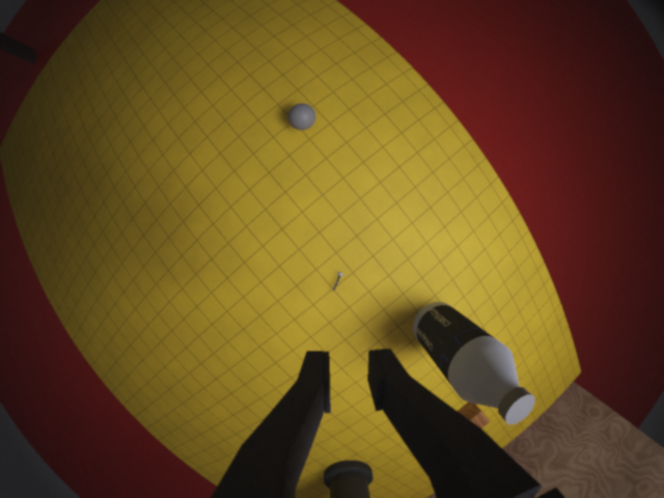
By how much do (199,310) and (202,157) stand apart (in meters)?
0.208

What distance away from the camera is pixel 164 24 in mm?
286

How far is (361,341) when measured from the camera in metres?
0.351

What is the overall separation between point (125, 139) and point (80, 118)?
0.149 metres

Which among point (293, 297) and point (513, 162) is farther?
point (513, 162)

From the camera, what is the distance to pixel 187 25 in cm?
29.0

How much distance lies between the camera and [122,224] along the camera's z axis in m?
0.324

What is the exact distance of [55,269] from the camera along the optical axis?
0.327 metres

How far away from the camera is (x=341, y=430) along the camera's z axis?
36.9 centimetres

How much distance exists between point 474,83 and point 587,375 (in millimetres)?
1915

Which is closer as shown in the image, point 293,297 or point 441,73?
point 293,297

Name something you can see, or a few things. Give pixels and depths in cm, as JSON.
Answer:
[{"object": "ball", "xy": [301, 116], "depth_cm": 28.5}, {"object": "block", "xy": [474, 414], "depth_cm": 33.8}, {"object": "bottle", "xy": [472, 361], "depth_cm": 20.6}]

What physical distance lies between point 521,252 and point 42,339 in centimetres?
237.9

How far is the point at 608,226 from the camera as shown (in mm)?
998

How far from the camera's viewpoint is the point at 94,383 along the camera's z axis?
3.373ft

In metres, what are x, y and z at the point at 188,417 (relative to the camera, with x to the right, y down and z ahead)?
(-0.248, 0.291, 0.363)

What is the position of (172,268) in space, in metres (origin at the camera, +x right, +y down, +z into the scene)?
(-0.221, 0.027, 0.334)

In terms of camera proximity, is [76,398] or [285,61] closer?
[285,61]
